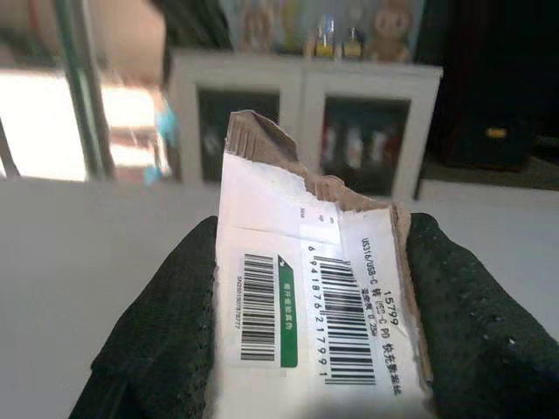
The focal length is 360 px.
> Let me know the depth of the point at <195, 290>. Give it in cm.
6.7 centimetres
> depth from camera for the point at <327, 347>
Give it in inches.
2.9 inches
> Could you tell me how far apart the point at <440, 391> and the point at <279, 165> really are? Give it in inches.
3.0 inches
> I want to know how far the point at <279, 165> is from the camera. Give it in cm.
11.7 centimetres
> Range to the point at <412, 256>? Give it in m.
0.082 metres
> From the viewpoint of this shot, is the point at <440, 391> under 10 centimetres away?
Yep
